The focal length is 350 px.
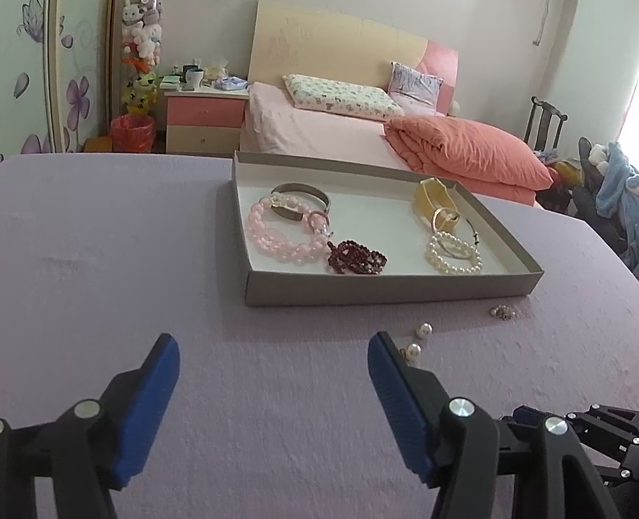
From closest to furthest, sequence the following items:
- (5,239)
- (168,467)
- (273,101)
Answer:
(168,467), (5,239), (273,101)

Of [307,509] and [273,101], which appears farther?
[273,101]

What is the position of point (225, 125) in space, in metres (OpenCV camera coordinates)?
(-0.513, -0.758, 1.817)

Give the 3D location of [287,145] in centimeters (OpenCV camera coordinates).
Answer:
(-11.9, -44.7, 131.6)

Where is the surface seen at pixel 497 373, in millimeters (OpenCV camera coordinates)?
(154, 96, 261)

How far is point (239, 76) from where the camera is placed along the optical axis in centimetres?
195.4

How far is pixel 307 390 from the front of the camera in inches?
8.40

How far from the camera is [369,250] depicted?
13.79 inches

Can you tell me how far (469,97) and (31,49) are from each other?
2879mm

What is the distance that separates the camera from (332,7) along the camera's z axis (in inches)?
71.26

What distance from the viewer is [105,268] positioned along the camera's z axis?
24.4cm

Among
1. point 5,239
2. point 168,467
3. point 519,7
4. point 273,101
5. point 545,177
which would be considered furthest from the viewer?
point 519,7

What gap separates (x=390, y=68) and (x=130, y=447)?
2.499 metres

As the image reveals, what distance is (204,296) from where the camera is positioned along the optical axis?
0.252 meters

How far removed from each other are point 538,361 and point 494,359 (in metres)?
0.063

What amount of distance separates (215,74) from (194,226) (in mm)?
1871

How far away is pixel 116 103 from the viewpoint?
1.749 metres

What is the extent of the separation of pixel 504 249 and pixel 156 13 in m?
1.995

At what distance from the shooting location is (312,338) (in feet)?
0.813

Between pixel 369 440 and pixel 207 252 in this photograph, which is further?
pixel 207 252

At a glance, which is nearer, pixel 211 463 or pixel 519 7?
pixel 211 463

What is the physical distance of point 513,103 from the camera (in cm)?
258.9
